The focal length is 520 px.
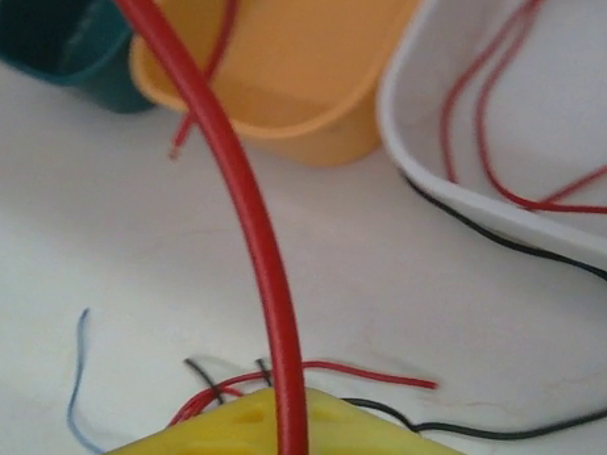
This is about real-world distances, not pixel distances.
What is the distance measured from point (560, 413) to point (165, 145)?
0.282m

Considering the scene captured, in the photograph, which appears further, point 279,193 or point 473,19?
point 279,193

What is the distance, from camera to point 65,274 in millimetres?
358

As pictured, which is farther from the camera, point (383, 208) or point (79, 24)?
point (79, 24)

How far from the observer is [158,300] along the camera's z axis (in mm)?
318

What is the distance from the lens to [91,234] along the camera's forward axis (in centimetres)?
35.9

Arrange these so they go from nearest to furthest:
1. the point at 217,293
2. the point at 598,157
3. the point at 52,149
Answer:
the point at 598,157 → the point at 217,293 → the point at 52,149

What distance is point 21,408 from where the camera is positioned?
13.16 inches

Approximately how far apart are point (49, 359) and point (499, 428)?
279 mm

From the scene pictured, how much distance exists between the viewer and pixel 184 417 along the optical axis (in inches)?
11.12

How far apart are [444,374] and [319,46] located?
0.210 m

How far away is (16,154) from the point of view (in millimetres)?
423

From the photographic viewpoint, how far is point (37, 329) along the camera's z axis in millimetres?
351

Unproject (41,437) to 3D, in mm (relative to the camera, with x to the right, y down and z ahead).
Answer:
(-167, 134, 320)

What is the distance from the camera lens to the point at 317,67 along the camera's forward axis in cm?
32.4

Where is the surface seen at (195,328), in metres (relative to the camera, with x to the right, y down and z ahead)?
(-0.064, 0.059, 0.302)

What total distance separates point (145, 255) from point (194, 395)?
0.323 ft
